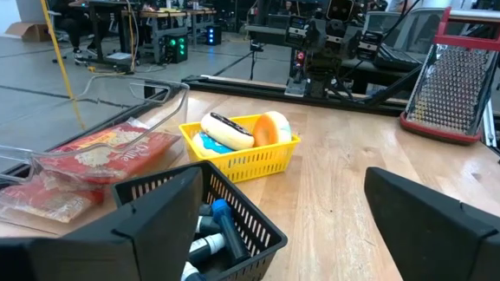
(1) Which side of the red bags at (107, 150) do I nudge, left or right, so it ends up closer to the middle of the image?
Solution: left
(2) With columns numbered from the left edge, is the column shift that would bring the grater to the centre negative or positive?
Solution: negative
